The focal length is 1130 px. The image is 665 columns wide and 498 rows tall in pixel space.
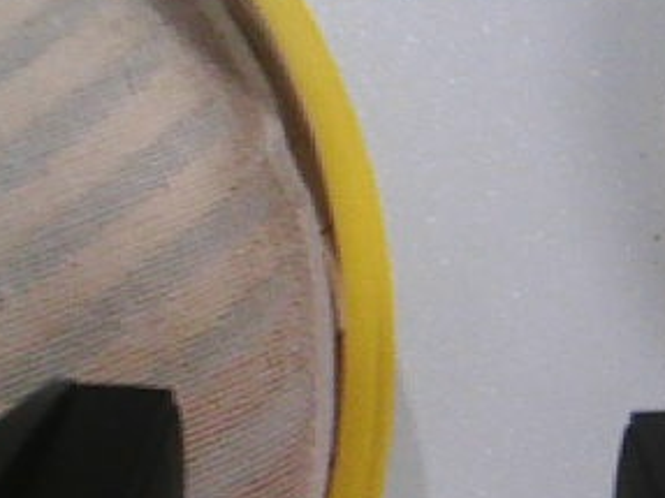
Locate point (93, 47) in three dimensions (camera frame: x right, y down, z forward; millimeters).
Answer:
(-43, -37, 209)

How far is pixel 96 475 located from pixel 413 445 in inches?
5.09

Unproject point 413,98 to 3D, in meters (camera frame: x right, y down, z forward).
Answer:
(0.017, -0.032, 0.236)

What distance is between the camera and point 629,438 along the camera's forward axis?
108 millimetres

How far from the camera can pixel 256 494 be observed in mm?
194

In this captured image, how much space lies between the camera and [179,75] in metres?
0.21

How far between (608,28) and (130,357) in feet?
0.40

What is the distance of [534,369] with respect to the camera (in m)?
0.23

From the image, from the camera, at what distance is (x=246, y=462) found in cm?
19.5

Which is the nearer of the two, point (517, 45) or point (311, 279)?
point (311, 279)

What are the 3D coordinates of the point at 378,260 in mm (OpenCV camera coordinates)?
(7, 2, 169)

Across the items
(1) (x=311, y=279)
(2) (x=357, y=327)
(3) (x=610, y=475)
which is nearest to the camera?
(2) (x=357, y=327)

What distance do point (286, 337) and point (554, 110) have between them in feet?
0.26

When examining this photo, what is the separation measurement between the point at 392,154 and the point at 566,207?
0.04 meters

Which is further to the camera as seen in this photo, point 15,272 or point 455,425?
point 455,425

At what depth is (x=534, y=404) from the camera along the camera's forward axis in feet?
0.74

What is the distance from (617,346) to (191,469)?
0.09 metres

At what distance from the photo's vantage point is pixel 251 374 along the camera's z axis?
198mm

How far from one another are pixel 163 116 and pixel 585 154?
0.09 m

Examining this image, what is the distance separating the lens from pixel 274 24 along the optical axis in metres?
0.17

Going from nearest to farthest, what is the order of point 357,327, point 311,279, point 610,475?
point 357,327 < point 311,279 < point 610,475

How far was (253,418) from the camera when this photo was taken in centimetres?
19.6

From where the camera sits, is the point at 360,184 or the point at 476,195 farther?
the point at 476,195
